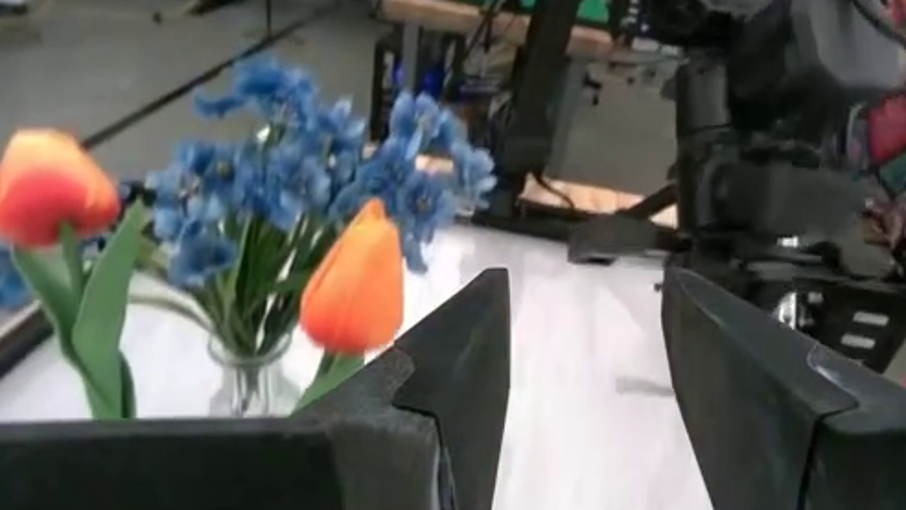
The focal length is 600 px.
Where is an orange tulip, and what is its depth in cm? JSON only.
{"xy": [54, 190], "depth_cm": 20.3}
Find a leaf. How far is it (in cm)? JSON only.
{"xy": [98, 324], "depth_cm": 21.9}
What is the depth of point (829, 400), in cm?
6.1
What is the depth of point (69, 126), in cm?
250.1
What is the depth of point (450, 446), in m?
0.063
